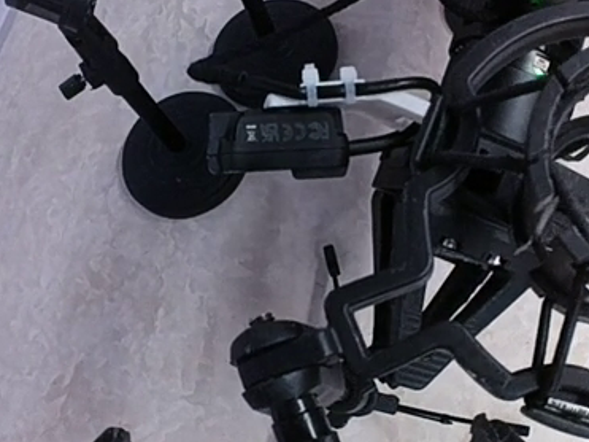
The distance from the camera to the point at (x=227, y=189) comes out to 44 cm.
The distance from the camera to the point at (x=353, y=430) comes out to 36 cm.
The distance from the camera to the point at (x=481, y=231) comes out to 18 cm.
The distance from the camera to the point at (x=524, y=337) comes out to 36 cm.
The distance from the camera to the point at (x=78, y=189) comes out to 48 cm.
